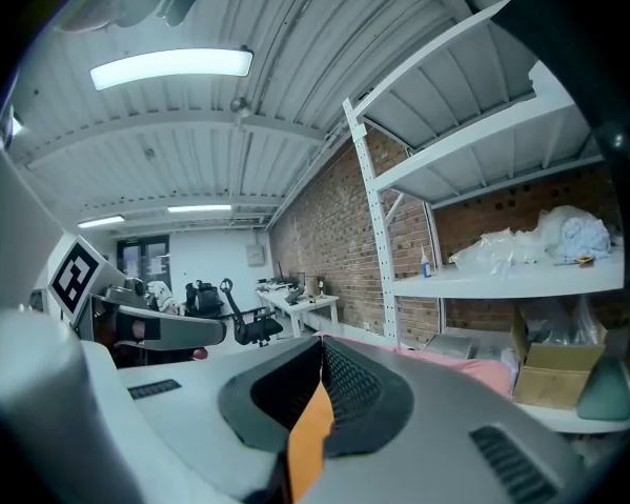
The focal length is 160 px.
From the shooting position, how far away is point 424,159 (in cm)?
40.6

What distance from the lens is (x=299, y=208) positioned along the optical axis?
289.0cm

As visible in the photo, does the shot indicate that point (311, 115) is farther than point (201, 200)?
No

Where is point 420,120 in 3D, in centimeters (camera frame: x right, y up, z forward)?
(59.4, 76.9, 65.9)

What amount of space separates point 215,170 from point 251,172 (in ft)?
2.041

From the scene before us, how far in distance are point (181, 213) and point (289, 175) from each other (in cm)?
274.7

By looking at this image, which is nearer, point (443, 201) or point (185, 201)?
point (443, 201)

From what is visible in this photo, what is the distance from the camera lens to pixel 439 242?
90.8 cm

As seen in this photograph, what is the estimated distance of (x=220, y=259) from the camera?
4.272 metres

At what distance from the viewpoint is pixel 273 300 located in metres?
2.152

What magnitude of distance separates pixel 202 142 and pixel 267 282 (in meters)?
3.435

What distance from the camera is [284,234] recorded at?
3684 mm

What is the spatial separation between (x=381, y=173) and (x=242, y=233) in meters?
4.398

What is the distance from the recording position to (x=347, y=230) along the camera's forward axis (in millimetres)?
1778

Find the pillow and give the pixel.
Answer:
(607, 389)

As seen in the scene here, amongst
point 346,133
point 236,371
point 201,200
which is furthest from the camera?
point 201,200

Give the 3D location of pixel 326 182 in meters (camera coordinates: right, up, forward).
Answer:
(0.151, 0.947, 2.068)

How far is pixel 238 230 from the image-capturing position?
4615mm
